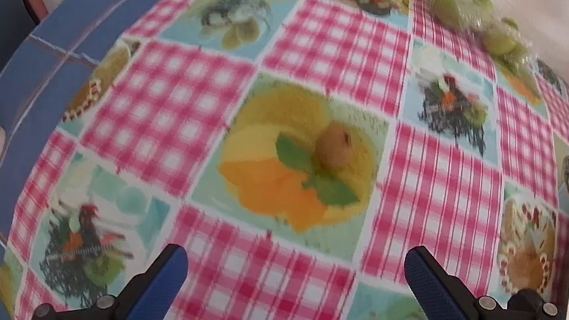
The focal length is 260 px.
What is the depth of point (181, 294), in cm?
14.4
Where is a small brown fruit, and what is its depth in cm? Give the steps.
Location: (335, 141)
Endpoints: (324, 167), (345, 126)
Size in pixels = √((345 − 324)² + (167 − 126)²) = 46 px
Actual size ≈ 3.1 cm
Distance from the camera = focal length × actual size / size in pixels = 260 × 3.1 / 46 = 17.5 cm
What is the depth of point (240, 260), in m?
0.157
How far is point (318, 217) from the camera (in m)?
0.171
